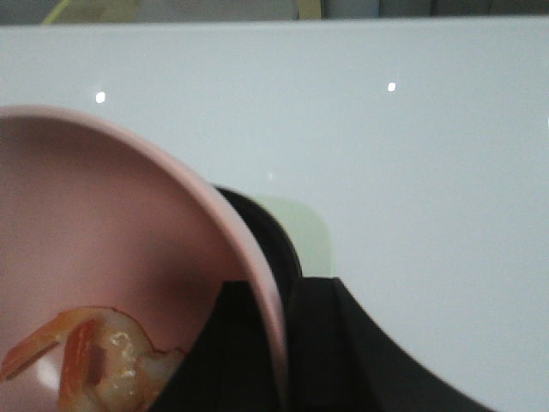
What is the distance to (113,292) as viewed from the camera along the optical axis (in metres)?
0.158

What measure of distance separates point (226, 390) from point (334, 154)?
34.3cm

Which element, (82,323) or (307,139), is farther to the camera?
(307,139)

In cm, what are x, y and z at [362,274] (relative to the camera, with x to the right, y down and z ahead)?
(6.9, 6.0, 32.5)

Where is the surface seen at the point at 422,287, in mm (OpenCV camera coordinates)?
(111, 67, 313)

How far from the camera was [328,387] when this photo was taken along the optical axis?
0.080 metres

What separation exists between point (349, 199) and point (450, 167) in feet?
0.316

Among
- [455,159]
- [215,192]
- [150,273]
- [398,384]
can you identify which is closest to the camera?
[398,384]

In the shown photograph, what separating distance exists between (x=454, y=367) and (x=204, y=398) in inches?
9.96

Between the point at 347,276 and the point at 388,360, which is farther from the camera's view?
the point at 347,276

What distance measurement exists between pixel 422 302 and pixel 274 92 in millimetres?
276

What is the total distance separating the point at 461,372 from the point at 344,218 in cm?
14.0

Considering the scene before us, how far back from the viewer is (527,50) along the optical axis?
1.523 ft

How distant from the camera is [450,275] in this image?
1.038 feet

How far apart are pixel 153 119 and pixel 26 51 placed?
26.7 cm

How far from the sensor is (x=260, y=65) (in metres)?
0.505

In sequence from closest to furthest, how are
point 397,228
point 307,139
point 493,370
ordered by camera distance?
point 493,370, point 397,228, point 307,139

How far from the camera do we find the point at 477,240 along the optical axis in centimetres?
33.1

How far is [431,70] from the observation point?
462mm

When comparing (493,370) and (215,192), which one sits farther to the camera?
(493,370)

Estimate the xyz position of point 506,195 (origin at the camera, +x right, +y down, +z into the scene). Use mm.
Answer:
(195, -1, 354)

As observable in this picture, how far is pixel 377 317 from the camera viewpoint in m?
0.303

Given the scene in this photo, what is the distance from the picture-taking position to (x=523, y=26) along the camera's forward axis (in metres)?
0.490
